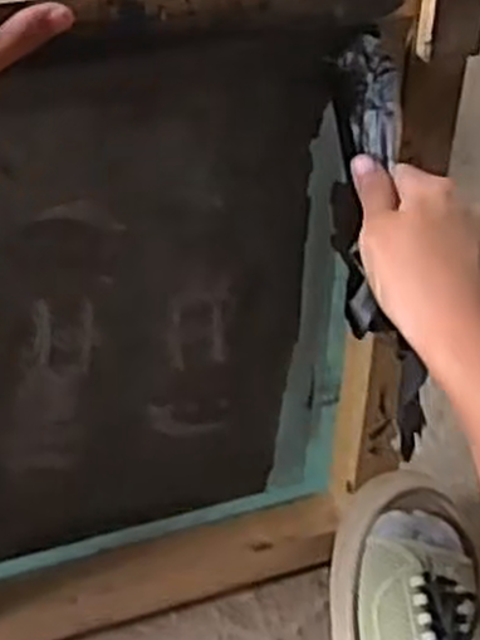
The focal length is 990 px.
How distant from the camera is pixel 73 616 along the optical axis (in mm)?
717

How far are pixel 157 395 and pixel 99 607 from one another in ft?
0.54

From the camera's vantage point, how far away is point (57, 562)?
27.94 inches

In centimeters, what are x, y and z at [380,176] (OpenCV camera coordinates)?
(6.6, -6.8, 46.9)

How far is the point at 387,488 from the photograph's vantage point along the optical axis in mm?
716

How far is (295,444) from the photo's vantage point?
73.1 cm

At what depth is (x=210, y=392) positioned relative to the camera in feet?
2.20

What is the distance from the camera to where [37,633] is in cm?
71.0

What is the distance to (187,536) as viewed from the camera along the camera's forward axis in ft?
2.41

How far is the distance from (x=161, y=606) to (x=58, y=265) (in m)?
0.30

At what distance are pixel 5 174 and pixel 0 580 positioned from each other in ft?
1.06

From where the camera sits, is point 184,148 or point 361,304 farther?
point 184,148

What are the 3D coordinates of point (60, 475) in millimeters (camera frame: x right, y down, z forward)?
(-117, 99, 663)

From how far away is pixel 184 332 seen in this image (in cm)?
62.4

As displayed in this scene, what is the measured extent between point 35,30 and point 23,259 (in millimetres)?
162

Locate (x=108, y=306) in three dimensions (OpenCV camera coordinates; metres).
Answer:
(-0.077, -0.009, 0.583)

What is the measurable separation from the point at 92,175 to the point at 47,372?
0.14 metres

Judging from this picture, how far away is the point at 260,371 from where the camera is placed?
674 millimetres

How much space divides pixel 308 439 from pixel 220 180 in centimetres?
24.9
